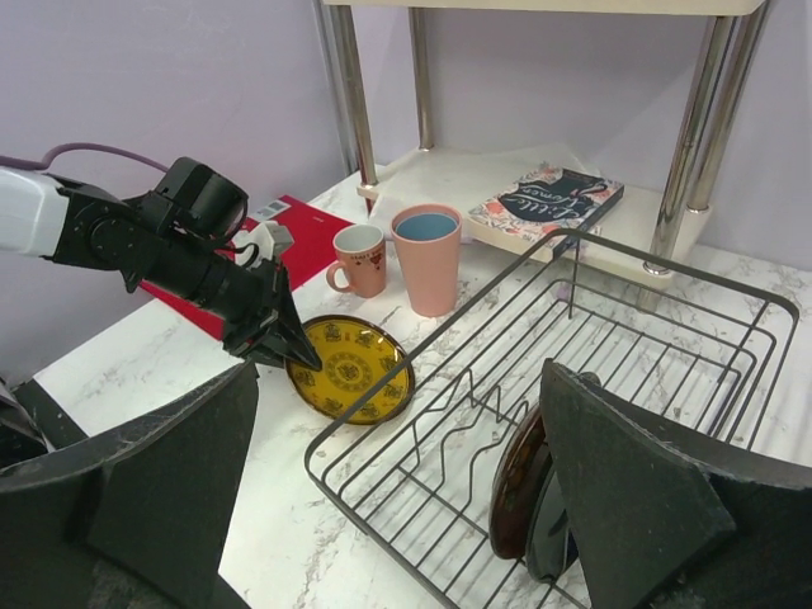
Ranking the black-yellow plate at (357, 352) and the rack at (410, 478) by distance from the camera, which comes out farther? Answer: The black-yellow plate is farther.
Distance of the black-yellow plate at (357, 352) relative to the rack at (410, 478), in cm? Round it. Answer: Just about 16 centimetres.
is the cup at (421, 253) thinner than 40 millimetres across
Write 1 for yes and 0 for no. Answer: 0
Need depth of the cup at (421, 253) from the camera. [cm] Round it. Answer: That's 58 centimetres.
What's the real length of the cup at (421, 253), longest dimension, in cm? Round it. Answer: Roughly 14 centimetres.
